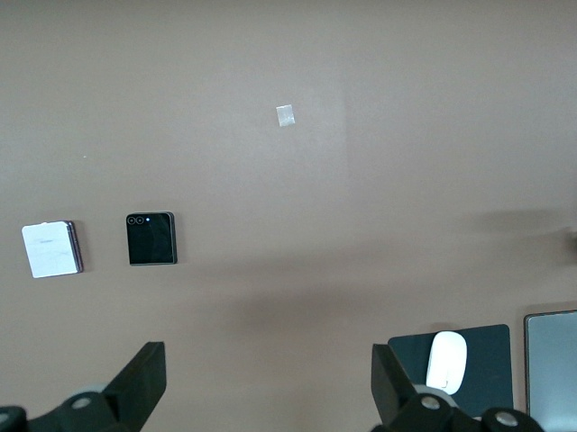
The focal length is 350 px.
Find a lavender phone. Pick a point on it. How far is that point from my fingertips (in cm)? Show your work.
Where the fingertips would meet: pixel (269, 351), depth ≈ 16.4 cm
Lavender phone: pixel (50, 249), depth ≈ 55.2 cm
Ahead = object depth − fingertip depth = 55.2 − 16.4 = 38.8 cm
Right of the fingertips ≈ -37.3 cm
Down from the fingertips ≈ -1.5 cm
Distance = √(ahead² + right² + down²) = √(38.8² + (-37.3)² + (-1.5)²) = 53.8 cm
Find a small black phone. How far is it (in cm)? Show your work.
Pixel: (151, 238)
Edges: (149, 212), (153, 265)
Size in pixels = √((153 − 149)² + (265 − 212)²) = 53 px
True size ≈ 8.6 cm
Depth = focal length × true size ÷ size in pixels = 350 × 8.6 ÷ 53 = 56.8 cm
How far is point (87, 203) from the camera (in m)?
0.559
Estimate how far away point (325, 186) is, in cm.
55.5
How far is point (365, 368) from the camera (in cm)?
59.0
